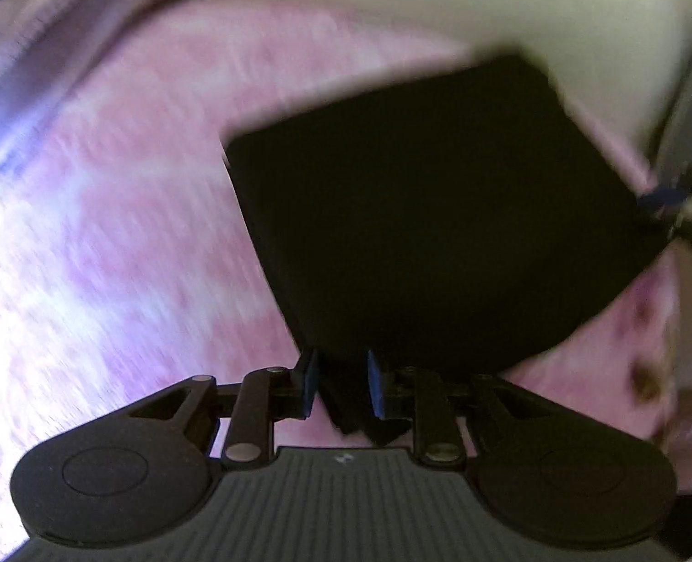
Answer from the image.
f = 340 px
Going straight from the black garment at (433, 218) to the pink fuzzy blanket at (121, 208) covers 0.234 metres.
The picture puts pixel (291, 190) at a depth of 0.202 metres.
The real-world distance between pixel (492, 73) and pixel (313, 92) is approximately 0.166 metres.
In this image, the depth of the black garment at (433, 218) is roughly 0.203 metres.
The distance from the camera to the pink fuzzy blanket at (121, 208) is 0.225 metres.
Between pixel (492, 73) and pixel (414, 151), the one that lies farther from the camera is pixel (492, 73).
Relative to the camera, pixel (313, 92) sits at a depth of 0.274 metres.
